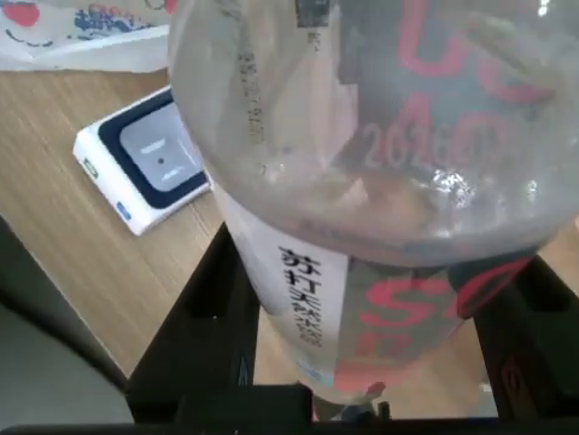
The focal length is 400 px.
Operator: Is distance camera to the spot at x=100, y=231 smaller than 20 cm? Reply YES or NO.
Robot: NO
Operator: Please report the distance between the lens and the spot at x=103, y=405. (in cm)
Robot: 106.0 cm
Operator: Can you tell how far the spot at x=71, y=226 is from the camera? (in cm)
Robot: 37.1 cm
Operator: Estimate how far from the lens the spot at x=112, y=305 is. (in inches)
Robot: 14.9 in
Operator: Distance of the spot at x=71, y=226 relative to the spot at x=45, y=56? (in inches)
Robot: 5.8 in
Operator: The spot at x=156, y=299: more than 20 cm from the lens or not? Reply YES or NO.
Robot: YES
